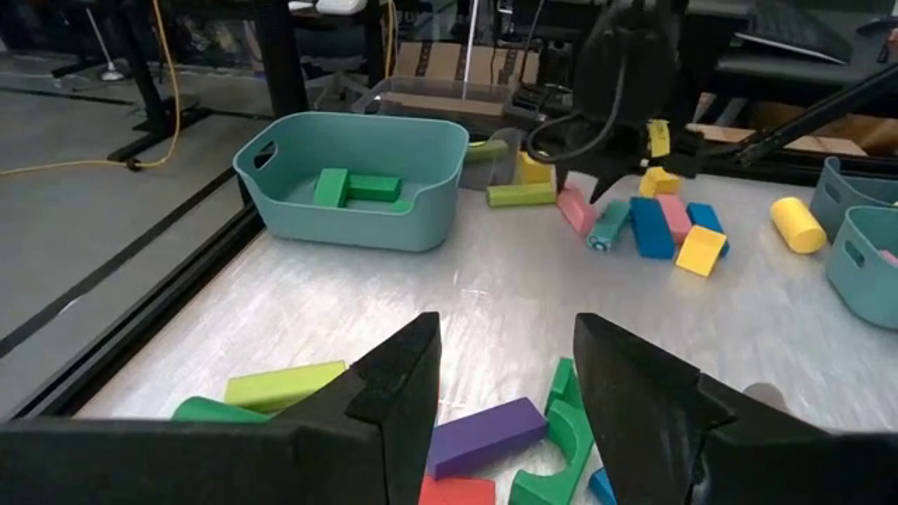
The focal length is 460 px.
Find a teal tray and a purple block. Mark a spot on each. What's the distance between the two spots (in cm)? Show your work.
Teal tray: at (407, 147), depth ≈ 49.1 cm
Purple block: at (481, 436), depth ≈ 26.0 cm
Difference across the image ≈ 23.1 cm
Depth difference = 49.1 - 26.0 = 23.1 cm
Distance = √(difference across the image² + depth difference²) = √(23.1² + 23.1²) = 32.7 cm
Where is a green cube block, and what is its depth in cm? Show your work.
Pixel: (372, 188)
Opposite edges: (348, 187), (400, 189)
Span in the image = √((400 - 348)² + (189 - 187)²) = 52 px
Physical span ≈ 5.6 cm
Depth = focal length · physical span / span in the image = 460 · 5.6 / 52 = 49.5 cm
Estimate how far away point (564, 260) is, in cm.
42.4
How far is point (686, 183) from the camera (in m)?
0.536
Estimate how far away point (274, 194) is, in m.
0.463
